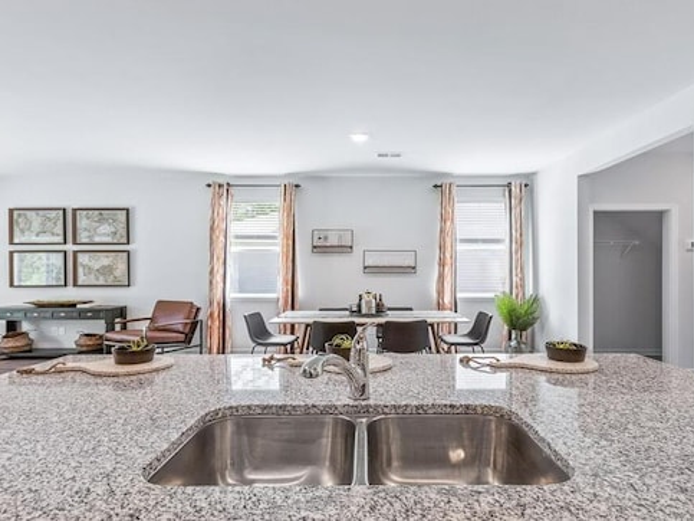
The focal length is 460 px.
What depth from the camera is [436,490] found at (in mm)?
766

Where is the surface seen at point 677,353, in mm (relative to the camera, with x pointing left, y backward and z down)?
(-3756, -5041, 1052)

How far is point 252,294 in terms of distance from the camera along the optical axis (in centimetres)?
650

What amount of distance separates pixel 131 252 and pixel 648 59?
6.25 metres

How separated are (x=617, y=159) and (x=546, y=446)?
3.95 m

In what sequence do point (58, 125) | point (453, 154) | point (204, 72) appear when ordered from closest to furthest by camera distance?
point (204, 72) < point (58, 125) < point (453, 154)

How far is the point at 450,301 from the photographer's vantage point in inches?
241

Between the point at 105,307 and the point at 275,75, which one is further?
the point at 105,307

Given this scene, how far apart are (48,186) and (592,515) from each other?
7.53 metres

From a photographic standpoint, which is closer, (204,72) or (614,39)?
(614,39)

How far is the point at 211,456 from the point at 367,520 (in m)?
0.69

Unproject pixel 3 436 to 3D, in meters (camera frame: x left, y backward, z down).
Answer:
(0.76, -1.05, 0.39)

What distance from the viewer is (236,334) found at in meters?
6.44

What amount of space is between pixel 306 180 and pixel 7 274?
4.34 metres

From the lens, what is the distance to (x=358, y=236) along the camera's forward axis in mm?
6405

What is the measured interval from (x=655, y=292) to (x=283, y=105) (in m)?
5.51

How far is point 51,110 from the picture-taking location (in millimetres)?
3793

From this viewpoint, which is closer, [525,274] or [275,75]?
[275,75]

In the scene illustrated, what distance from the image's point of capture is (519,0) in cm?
215

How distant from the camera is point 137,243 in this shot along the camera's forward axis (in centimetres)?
652

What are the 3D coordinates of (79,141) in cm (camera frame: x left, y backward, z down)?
(267, -473, -119)

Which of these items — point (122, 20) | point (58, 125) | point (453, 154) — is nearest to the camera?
point (122, 20)

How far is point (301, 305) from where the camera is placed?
252 inches
